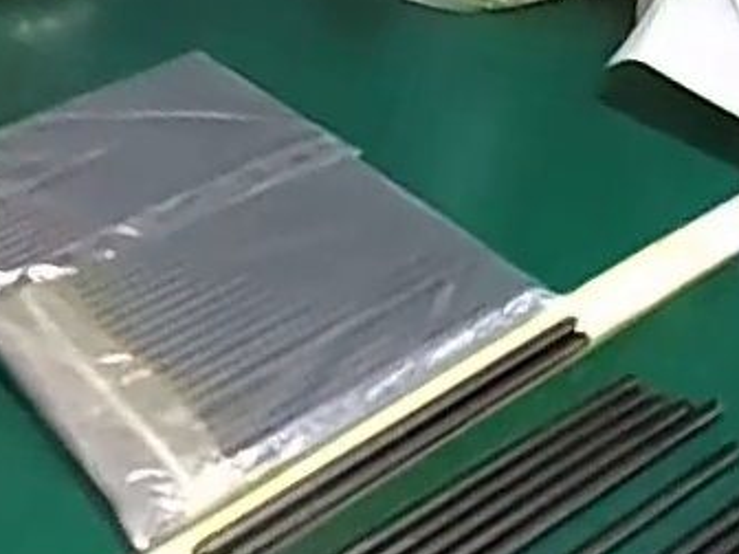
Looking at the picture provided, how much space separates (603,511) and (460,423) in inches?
2.70

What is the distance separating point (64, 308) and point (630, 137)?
14.79 inches

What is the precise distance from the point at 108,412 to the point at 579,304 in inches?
7.60

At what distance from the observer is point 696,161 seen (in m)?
0.771

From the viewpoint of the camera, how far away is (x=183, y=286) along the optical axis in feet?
1.833

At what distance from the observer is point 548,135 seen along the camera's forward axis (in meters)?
0.810

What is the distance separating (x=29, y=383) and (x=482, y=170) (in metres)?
0.357

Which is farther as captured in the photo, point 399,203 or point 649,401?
point 399,203

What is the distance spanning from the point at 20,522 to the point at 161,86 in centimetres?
28.6

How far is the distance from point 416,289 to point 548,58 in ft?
0.985

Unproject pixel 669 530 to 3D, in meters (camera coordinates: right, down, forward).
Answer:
(0.105, 0.090, 0.455)

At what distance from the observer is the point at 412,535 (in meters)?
0.470

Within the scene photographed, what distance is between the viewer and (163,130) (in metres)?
0.680

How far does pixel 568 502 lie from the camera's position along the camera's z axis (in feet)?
1.555

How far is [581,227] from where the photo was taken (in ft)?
2.664

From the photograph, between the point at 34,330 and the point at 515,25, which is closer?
the point at 34,330

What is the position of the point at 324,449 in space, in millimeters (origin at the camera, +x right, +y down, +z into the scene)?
(-15, 64, 501)

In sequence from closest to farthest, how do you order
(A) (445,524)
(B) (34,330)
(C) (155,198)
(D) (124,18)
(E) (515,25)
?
(A) (445,524), (B) (34,330), (C) (155,198), (E) (515,25), (D) (124,18)

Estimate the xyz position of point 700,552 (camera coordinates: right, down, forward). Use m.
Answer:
(0.114, 0.096, 0.445)

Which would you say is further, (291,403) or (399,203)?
(399,203)

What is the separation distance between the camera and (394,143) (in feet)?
2.668

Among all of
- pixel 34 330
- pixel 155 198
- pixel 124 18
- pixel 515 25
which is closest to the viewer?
pixel 34 330

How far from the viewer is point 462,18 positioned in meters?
0.797
